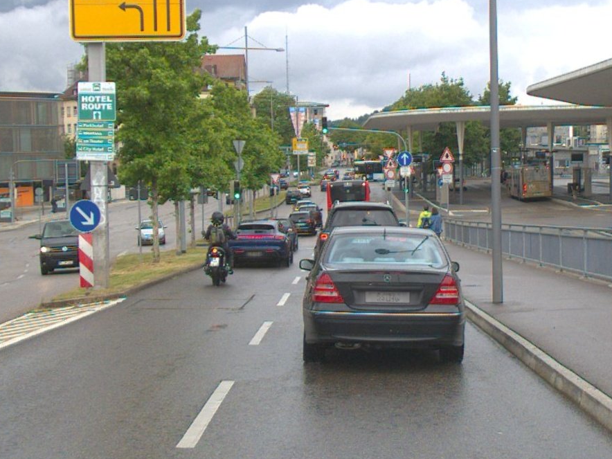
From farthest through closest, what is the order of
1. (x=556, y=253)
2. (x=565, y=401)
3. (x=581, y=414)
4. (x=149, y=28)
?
(x=556, y=253) → (x=149, y=28) → (x=565, y=401) → (x=581, y=414)

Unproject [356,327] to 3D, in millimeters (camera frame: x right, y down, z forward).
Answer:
(485, 902, 10733)

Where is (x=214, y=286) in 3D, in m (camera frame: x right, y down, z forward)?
(-1.96, 1.15, 24.11)

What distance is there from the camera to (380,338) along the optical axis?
10.7 m

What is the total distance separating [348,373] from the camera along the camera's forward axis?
36.0 ft

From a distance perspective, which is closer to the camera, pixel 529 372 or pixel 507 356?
pixel 529 372

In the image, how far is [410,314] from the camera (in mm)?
10757

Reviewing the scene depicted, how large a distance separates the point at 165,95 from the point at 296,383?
23111 mm

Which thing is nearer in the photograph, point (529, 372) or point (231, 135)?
point (529, 372)

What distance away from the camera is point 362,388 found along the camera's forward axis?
10054 millimetres

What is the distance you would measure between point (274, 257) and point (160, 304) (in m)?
13.8

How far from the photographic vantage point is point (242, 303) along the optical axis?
19.8m

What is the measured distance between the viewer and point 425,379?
10.6m

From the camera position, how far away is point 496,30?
56.4ft

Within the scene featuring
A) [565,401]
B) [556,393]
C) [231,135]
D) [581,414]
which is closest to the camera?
[581,414]

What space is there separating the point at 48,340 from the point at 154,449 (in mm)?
6953

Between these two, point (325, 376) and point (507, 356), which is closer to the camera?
point (325, 376)

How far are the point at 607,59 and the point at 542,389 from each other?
3494 cm

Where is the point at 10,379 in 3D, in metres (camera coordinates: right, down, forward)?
(-2.79, 1.35, 10.78)

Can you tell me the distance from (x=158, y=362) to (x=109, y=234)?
31.6ft

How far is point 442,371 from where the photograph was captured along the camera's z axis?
1116 cm

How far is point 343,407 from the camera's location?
898 cm

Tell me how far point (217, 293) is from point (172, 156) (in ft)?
39.1
